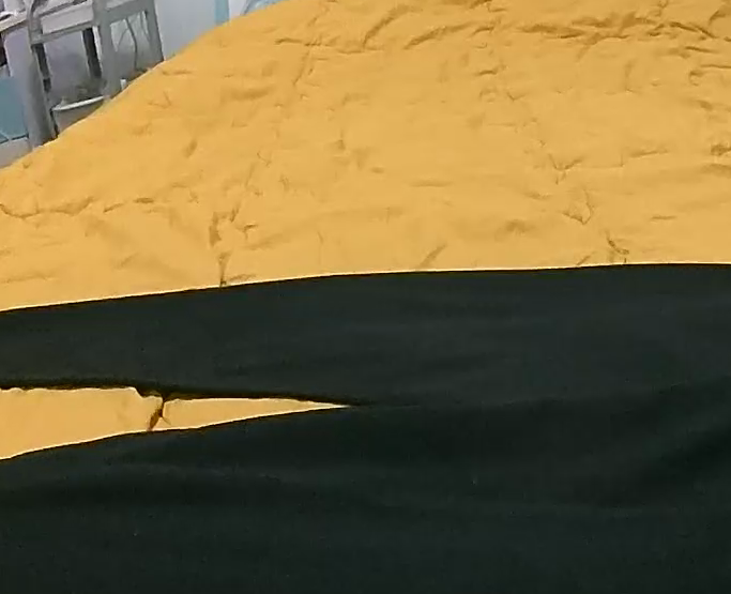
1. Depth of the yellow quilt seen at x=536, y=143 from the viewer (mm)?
About 903 millimeters.
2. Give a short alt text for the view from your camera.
Dark cloth over crinkled yellow bedding
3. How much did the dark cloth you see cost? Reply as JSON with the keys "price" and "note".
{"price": null, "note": "The photo can't show what the cloth cost."}
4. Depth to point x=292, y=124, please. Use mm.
About 1086 millimeters.
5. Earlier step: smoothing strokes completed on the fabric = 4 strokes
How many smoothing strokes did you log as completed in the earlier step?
4 strokes
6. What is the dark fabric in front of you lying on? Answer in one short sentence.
The dark fabric is lying on a wrinkled yellow cover.
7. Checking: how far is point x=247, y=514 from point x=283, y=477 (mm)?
About 29 millimeters.
